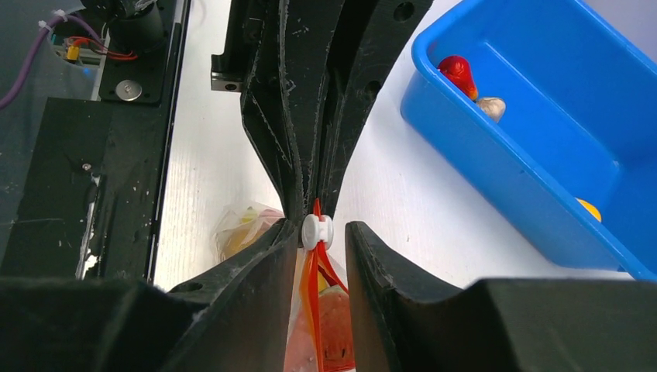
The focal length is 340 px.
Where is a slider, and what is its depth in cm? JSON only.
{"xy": [317, 230], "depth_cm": 14.6}
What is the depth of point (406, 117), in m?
0.485
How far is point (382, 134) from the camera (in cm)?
48.1
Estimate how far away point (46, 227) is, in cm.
35.0
